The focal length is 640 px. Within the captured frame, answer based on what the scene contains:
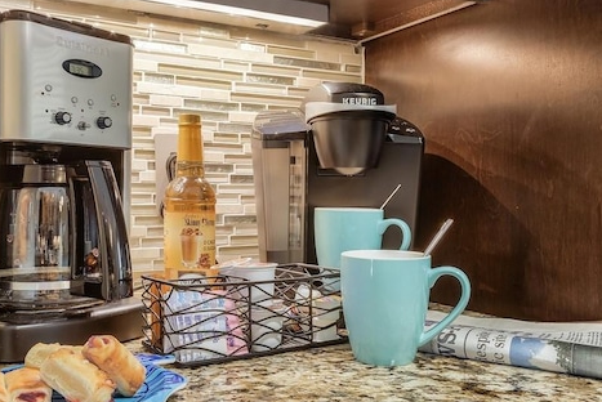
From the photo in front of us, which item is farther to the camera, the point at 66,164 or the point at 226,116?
the point at 226,116

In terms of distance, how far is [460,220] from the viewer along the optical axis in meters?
1.07

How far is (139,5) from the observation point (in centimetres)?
104

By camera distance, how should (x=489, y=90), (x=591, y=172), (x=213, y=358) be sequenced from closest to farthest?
(x=213, y=358)
(x=591, y=172)
(x=489, y=90)

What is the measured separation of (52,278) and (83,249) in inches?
2.2

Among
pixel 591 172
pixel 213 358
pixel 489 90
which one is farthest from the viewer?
pixel 489 90

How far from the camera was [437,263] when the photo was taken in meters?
1.10

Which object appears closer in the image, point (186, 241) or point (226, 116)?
point (186, 241)

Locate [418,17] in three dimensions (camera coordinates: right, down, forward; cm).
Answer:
(21, -32, 115)

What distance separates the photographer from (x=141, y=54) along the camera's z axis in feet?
3.52

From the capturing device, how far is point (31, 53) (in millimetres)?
703

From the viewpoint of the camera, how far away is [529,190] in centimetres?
95

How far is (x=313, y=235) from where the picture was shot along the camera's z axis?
97 centimetres

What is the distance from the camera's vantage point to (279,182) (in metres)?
1.00

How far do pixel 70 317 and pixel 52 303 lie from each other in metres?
0.04

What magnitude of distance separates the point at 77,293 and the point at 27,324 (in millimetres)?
120

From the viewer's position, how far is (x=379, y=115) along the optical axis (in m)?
0.92

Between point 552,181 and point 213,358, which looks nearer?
point 213,358

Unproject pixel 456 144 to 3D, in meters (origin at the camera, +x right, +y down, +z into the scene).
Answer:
(0.26, -0.09, 1.08)

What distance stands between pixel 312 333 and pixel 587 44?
530mm

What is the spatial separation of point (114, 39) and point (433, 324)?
54cm

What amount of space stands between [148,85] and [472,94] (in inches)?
21.1

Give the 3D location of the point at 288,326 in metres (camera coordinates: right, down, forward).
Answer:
(-0.02, 0.16, 0.81)
